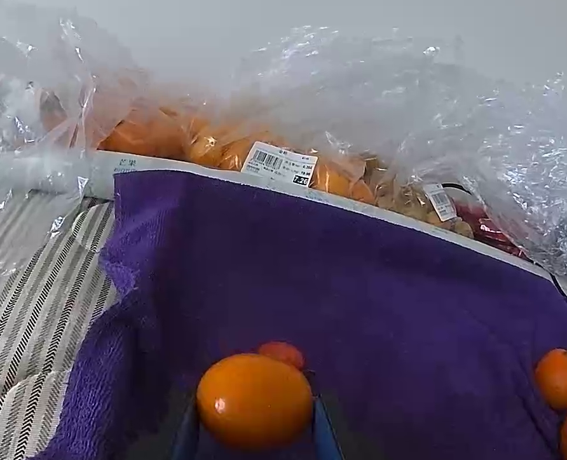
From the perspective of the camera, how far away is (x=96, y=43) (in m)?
0.245

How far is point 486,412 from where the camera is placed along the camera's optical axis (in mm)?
182

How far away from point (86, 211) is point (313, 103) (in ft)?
0.748

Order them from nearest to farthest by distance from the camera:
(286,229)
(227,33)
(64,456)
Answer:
1. (64,456)
2. (286,229)
3. (227,33)

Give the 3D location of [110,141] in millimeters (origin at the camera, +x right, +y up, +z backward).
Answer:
(-130, 73, -275)

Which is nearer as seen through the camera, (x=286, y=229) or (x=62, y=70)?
(x=62, y=70)

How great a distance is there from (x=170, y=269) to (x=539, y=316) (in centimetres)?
30.0

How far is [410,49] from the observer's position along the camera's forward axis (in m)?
0.369

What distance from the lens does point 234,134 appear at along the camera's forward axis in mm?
341

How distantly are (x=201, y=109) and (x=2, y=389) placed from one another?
292 mm

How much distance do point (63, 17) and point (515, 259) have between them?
1.293ft

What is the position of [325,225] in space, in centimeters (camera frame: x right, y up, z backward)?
(2.7, 0.3, -25.4)

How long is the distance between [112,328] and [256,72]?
0.295 metres

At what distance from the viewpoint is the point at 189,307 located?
182mm

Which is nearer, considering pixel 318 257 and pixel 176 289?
pixel 176 289

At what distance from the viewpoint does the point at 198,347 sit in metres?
0.168

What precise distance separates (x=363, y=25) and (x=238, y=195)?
25.2cm

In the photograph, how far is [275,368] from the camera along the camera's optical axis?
10.9 cm

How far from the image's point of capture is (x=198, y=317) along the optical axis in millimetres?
181

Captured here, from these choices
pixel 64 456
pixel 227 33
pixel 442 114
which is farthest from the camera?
pixel 442 114

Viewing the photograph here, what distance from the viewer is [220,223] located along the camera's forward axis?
0.228 metres

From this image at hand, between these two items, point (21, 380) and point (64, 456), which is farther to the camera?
point (21, 380)

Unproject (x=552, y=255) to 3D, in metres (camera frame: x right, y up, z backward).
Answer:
(0.268, -0.011, -0.322)
